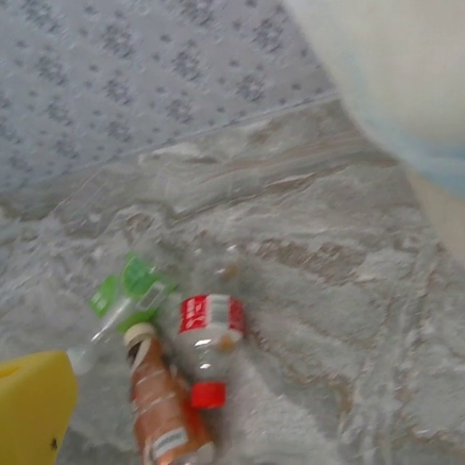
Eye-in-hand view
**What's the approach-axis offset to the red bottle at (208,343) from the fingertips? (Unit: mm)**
Estimated 221 mm.

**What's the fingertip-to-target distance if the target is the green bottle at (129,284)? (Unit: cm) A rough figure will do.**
Close to 39 cm.

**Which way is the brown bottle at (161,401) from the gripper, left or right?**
That's left.

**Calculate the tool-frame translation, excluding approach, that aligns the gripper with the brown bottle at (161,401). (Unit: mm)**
It's 99 mm left and 234 mm down in the gripper's frame.

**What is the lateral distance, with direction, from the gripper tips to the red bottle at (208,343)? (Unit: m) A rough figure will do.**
0.06 m left or so.

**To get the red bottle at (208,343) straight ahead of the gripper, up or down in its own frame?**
To aim directly at the red bottle at (208,343), the end effector must shift, in its own frame, down.

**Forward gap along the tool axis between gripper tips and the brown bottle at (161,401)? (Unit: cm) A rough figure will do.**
I'd say 19 cm.

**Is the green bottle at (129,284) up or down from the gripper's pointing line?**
In the gripper's frame, pointing straight at the green bottle at (129,284) requires the gripper to move down.

